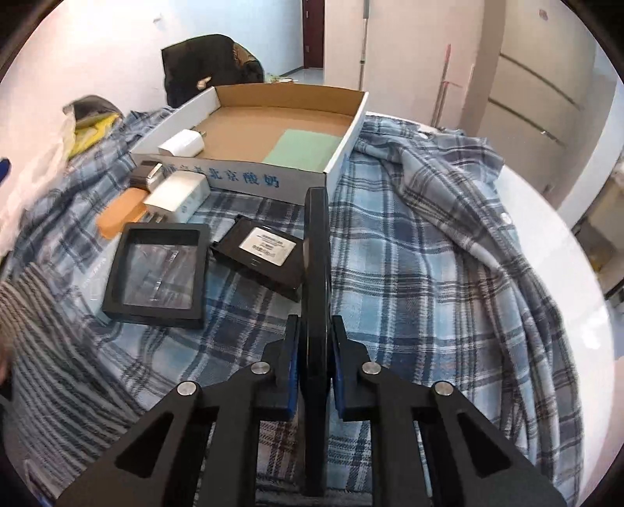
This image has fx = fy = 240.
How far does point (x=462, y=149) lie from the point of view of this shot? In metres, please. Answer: 0.221 m
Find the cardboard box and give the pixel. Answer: (x=273, y=121)
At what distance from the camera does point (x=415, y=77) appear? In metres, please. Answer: 1.025 m
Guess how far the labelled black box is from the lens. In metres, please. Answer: 0.145 m
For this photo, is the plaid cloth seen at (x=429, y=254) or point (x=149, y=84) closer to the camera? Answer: the plaid cloth seen at (x=429, y=254)
